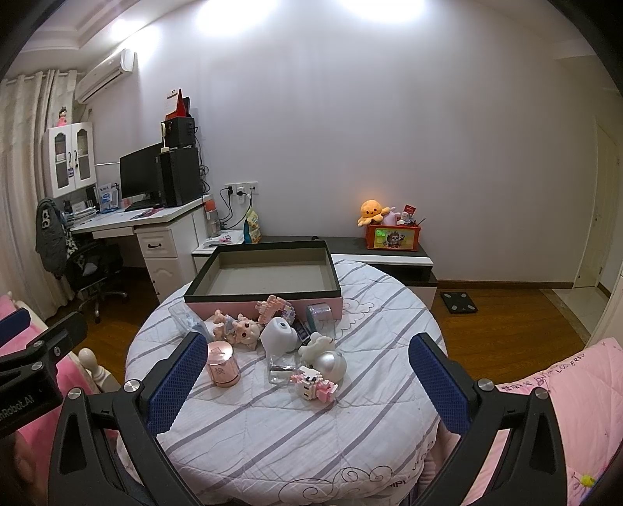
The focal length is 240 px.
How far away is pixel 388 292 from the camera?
473 millimetres

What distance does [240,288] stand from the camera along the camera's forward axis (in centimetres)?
50.3

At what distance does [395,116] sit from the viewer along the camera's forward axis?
123.2cm

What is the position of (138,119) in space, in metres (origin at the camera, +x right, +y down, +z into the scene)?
(-1.414, -1.237, 1.351)

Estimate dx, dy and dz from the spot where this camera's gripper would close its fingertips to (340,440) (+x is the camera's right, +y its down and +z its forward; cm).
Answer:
(3.6, 15.7, 8.5)

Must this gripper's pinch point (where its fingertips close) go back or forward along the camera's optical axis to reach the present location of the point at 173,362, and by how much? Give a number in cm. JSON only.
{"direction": "back", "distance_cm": 5.2}

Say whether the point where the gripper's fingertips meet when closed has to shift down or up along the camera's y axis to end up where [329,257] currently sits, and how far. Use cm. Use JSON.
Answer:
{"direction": "up", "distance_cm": 5.7}

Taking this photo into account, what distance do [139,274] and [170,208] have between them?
120.4 centimetres

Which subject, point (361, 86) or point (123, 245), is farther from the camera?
point (123, 245)

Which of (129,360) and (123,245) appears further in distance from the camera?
(123,245)

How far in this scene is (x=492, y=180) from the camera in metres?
1.29

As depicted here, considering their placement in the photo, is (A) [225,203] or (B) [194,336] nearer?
(B) [194,336]

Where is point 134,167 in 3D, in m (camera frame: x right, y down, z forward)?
(-1.324, -0.766, 1.380)

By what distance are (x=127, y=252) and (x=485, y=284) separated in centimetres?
336.3

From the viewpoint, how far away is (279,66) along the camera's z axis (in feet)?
3.80

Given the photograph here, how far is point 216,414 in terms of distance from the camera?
242 mm

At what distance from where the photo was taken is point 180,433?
209 millimetres

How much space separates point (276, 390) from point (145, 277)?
7.532 ft

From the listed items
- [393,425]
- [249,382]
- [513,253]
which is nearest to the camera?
[393,425]

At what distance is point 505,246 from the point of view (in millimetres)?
1475

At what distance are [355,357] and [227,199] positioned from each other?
1.54 metres

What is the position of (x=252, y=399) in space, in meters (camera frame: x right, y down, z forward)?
(-0.069, 0.169, 0.268)

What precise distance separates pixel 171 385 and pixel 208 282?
0.46m

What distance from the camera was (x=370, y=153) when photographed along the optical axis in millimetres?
1369

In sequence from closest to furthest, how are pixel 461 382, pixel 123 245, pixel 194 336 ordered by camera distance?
pixel 461 382
pixel 194 336
pixel 123 245

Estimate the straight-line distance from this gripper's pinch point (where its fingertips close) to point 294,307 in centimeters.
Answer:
26.9

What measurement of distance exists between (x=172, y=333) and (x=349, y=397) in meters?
0.31
